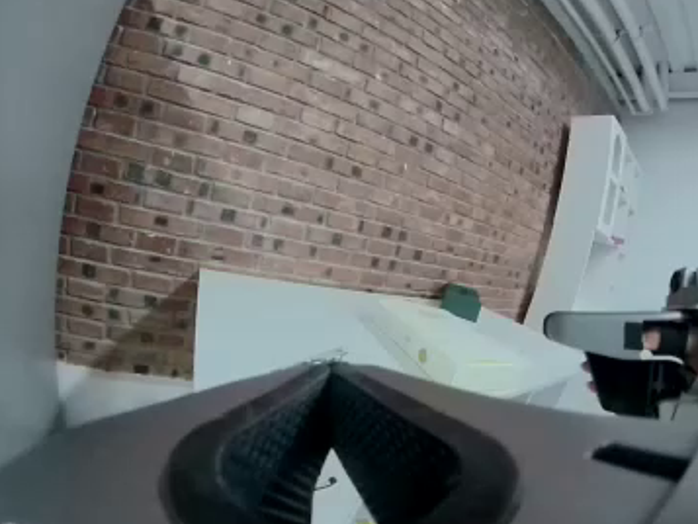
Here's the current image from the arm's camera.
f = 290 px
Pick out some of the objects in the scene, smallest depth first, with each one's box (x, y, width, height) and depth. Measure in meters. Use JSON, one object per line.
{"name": "dark green box", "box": [442, 284, 39, 39], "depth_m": 1.009}
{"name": "white cabinet", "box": [524, 115, 117, 217], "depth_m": 1.298}

